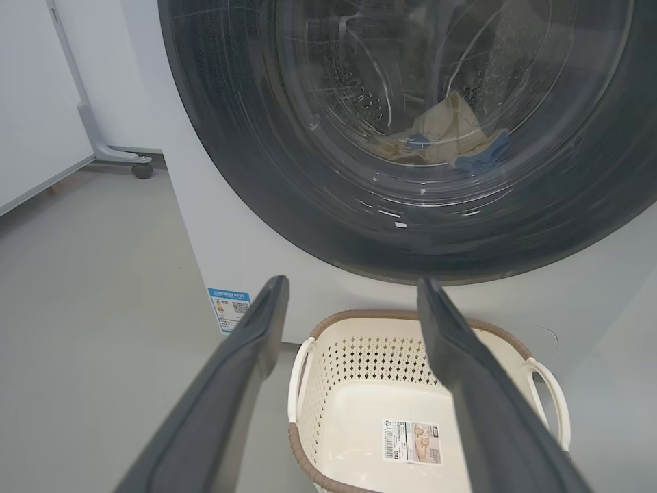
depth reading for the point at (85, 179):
114 centimeters.
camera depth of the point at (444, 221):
35 centimeters.
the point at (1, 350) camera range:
61 centimeters.
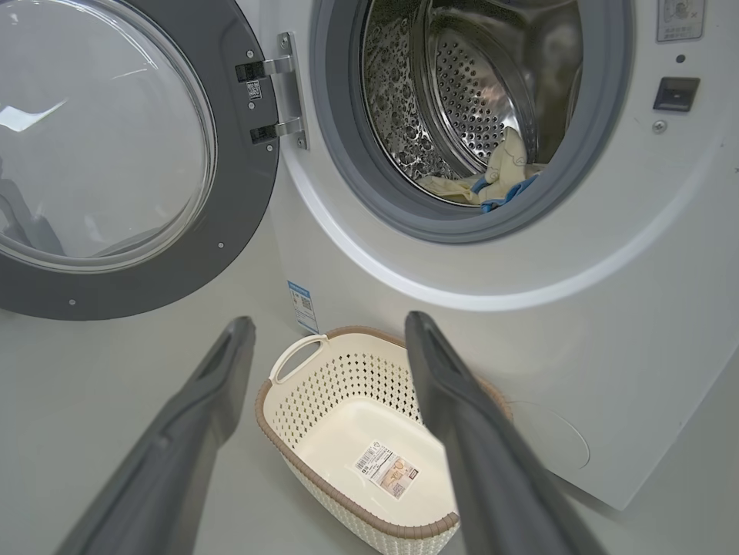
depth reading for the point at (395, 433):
58 centimeters.
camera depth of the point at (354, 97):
48 centimeters.
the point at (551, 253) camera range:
37 centimeters.
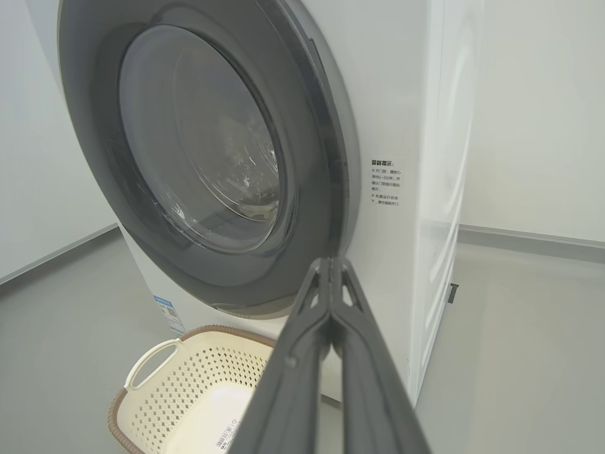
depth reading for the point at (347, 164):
28 centimeters.
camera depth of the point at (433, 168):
30 centimeters.
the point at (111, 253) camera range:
123 centimeters.
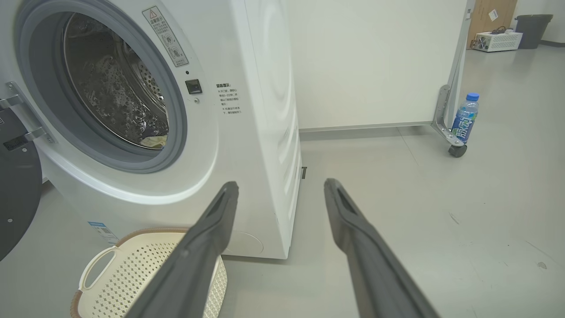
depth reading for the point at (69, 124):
44 centimeters.
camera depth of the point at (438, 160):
82 centimeters.
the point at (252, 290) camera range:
52 centimeters.
